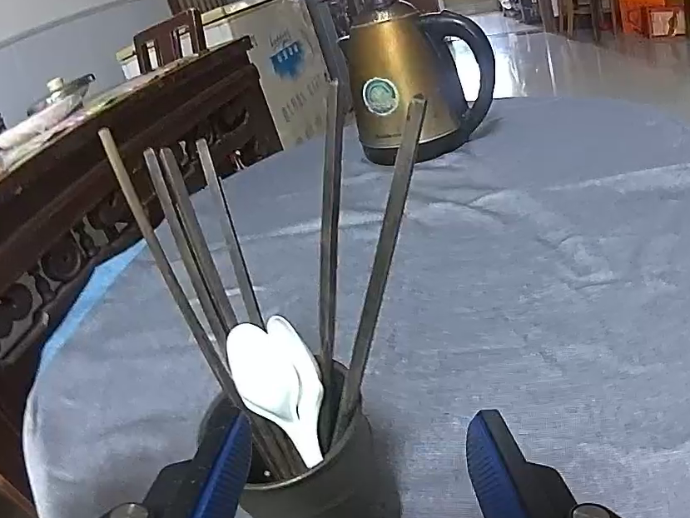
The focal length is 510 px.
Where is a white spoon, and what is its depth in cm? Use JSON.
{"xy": [283, 333], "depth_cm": 23.5}
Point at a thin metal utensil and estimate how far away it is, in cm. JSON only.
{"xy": [366, 326], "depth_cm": 19.9}
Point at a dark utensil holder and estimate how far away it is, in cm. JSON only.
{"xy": [334, 517], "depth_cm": 21.5}
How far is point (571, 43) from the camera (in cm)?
341.4
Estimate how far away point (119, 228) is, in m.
0.715
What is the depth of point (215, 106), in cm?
95.8
